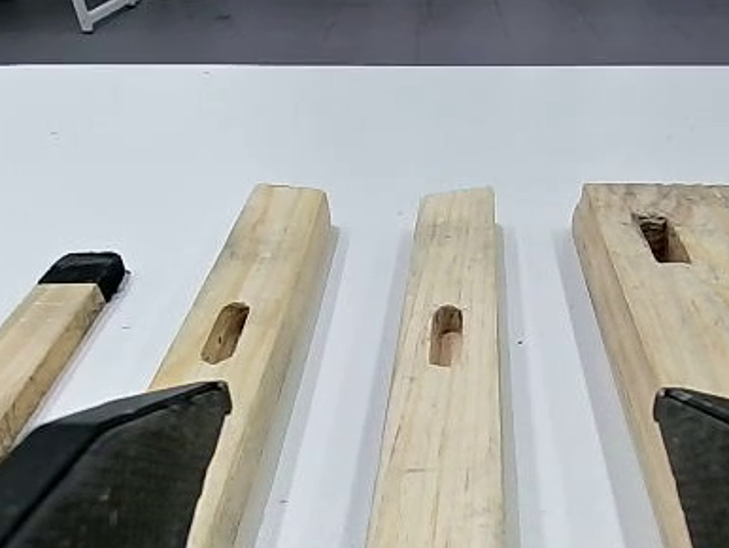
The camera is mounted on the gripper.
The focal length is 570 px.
<question>Give me the depth of the point at [537, 458]. Answer in millimeters.</question>
<answer>Approximately 169mm</answer>
<question>From the camera, how far is the point at [191, 443]? Answer in millimeters.</question>
<answer>Approximately 88mm</answer>
<question>Tell me how far into the scene the point at [167, 437] sits, measured from the camera. Answer in millimeters.</question>
<answer>Approximately 82mm</answer>
<question>Based on this photo, what's the distance between the point at [310, 452] and the point at [537, 458]? Answer in millimeters.</question>
<answer>Approximately 73mm</answer>
<question>At what distance from the camera does the point at [180, 448] appear? Answer in millimeters.</question>
<answer>Approximately 85mm</answer>
